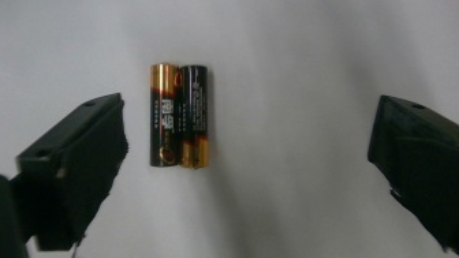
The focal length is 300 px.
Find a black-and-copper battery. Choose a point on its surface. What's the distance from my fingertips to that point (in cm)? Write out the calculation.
Where the fingertips would meet: at (240, 111), depth ~ 11.2 cm
Black-and-copper battery: at (194, 120), depth ~ 14.2 cm
Ahead = object depth - fingertip depth = 14.2 - 11.2 = 3.0 cm
Right of the fingertips ~ -1.9 cm
Down from the fingertips ~ 0.6 cm
Total distance = sqrt(ahead**2 + right**2 + down**2) = sqrt(3.0**2 + (-1.9)**2 + 0.6**2) = 3.6 cm
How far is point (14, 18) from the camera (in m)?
0.157
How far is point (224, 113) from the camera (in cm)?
15.7
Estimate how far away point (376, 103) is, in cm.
16.0
